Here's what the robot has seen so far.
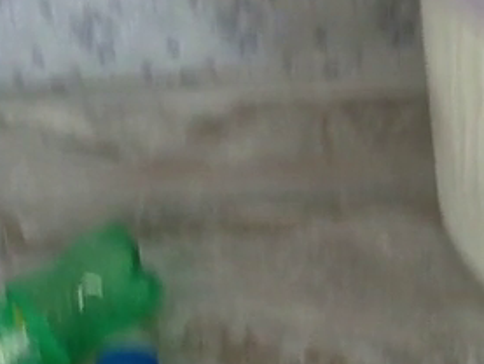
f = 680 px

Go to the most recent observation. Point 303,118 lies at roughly 0.48 metres from the camera.
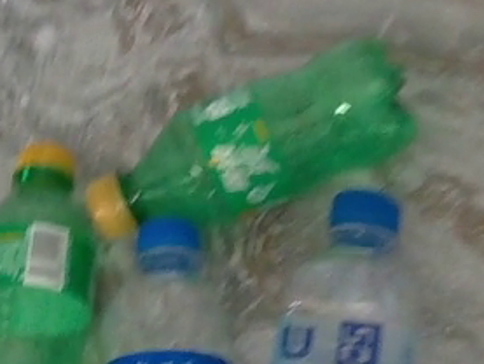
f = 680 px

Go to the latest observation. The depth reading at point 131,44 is 0.43 metres.
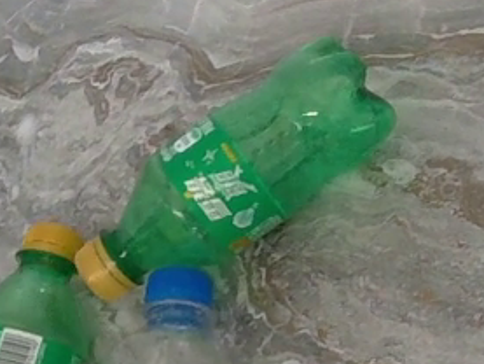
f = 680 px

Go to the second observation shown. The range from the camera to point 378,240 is 0.29 metres.
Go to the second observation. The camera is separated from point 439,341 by 0.31 metres.
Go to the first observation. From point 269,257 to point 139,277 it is 0.08 metres.
